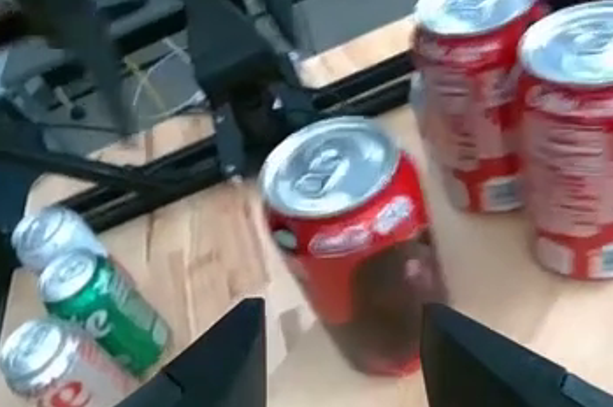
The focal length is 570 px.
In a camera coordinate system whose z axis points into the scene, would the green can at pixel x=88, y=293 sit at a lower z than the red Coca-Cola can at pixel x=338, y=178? No.
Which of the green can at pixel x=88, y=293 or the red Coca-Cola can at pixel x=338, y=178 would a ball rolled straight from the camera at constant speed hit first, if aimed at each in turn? The red Coca-Cola can.
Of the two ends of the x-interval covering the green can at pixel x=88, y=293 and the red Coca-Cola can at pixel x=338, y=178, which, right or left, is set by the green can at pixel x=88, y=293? Left.
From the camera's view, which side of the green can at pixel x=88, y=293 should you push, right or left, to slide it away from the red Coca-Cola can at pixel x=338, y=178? Right.
